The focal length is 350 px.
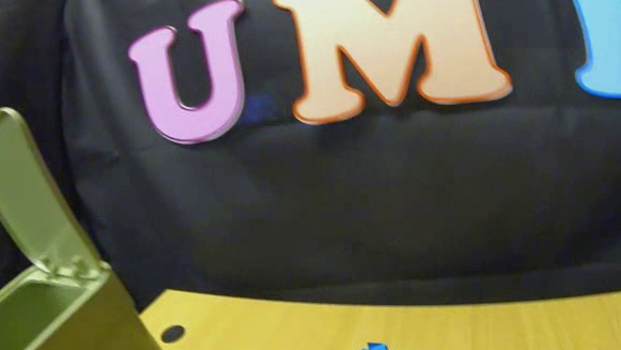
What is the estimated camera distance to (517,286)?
0.530 m

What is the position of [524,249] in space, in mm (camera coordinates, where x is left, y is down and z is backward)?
(-363, 130, -511)

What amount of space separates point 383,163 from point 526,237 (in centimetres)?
28.1

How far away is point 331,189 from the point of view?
603mm

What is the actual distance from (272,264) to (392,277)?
0.243 metres

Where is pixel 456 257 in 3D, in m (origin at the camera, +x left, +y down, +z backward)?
(-0.253, 0.155, -0.558)

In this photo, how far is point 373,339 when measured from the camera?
0.423 metres

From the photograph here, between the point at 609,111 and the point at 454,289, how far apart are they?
0.457 meters

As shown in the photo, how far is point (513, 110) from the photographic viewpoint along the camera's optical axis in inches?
18.59

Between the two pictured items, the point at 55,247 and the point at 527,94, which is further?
the point at 527,94

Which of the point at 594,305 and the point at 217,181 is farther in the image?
the point at 217,181

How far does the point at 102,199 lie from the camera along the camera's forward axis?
2.467 ft

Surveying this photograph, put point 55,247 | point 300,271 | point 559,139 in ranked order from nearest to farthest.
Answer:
1. point 55,247
2. point 559,139
3. point 300,271

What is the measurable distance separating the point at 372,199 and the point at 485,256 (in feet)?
0.746

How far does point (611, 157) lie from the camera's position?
1.391 feet

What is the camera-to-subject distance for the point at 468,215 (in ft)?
1.751

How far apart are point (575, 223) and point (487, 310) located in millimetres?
243

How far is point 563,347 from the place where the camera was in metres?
0.300

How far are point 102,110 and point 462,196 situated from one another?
79.5 centimetres

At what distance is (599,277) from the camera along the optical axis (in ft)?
1.523

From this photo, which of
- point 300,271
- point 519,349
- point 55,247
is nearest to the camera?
point 55,247

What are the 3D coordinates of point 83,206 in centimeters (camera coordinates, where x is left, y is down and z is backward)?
(58.1, 5.3, -76.7)

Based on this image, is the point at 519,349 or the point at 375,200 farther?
the point at 375,200
